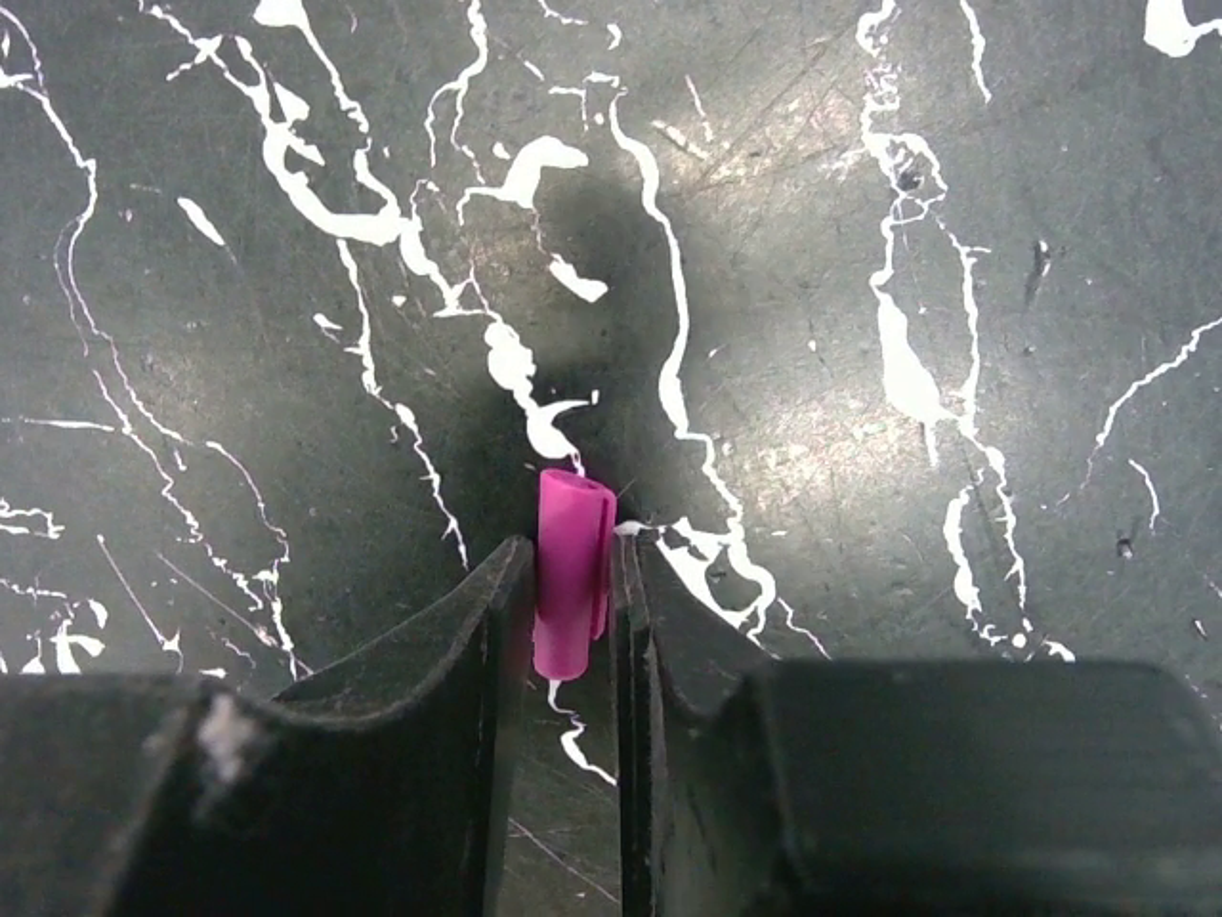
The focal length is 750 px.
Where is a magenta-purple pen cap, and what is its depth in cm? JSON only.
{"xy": [575, 505], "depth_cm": 14.1}
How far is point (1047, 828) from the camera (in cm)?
3.0
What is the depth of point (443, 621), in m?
0.096
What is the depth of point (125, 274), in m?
0.138
